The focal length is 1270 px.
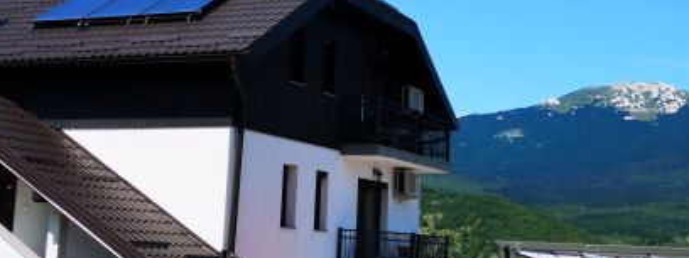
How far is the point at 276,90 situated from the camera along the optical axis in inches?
835

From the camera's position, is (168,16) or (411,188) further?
(411,188)

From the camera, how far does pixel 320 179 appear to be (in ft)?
76.1

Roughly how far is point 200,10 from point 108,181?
3.18 metres

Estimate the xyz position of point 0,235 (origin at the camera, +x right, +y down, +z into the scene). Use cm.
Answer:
(-512, 158, 1941)

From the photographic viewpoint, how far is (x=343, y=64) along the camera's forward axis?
23.9m

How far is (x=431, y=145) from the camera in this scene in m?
27.2

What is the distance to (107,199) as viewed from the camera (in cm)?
1947

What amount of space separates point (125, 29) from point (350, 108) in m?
4.79

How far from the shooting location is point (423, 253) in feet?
84.9

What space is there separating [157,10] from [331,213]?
494 cm

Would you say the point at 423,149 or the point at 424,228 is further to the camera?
the point at 424,228

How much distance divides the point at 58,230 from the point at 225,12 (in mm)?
4658

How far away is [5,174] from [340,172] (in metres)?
5.99

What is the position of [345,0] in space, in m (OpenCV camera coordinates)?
(0.02, -2.32, 22.83)

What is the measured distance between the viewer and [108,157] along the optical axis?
20.9 m

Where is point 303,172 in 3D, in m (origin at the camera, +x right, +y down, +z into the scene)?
(-0.71, 0.76, 22.18)

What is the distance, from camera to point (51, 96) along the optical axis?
21.5 metres

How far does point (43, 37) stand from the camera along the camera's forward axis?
72.0 ft

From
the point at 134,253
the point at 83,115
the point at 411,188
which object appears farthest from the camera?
the point at 411,188

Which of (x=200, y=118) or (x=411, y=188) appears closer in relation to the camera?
(x=200, y=118)

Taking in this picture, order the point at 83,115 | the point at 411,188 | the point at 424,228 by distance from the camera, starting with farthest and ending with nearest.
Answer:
1. the point at 424,228
2. the point at 411,188
3. the point at 83,115

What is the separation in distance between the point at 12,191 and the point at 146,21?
11.6 feet
